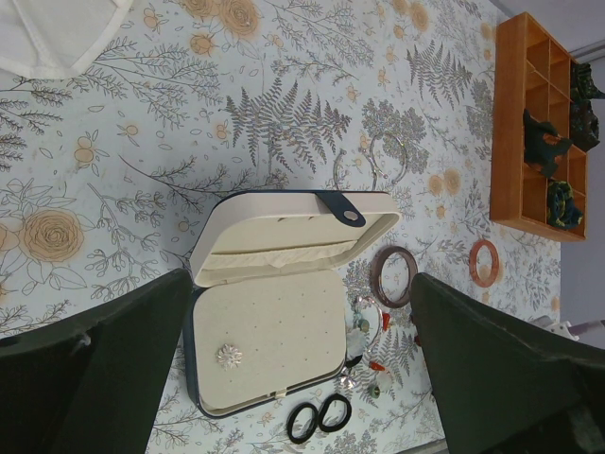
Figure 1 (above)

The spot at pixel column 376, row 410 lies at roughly 44.5 centimetres from the camera.
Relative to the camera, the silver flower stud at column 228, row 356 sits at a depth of 30.3 centimetres.
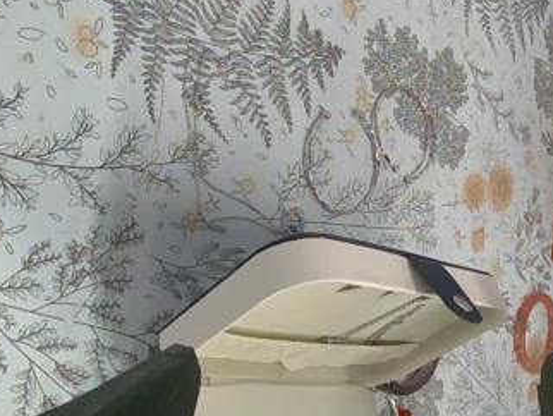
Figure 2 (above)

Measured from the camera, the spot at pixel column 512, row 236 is 56.0 centimetres away.
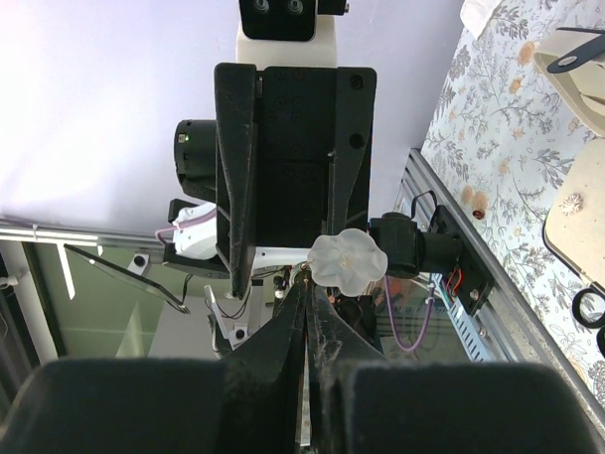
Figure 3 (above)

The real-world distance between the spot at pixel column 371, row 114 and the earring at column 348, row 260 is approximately 8.8 centimetres.
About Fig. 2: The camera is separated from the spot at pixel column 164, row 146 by 34.5 centimetres.
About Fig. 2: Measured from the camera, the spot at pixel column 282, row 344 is 32.4 centimetres away.
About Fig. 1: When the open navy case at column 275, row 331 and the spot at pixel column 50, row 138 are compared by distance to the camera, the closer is the spot at pixel column 50, row 138.
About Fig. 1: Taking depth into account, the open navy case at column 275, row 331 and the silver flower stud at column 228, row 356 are 4.8 centimetres apart.
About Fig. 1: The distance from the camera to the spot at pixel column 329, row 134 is 41.9 centimetres.
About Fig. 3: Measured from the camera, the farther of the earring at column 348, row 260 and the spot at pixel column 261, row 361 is the earring at column 348, row 260.
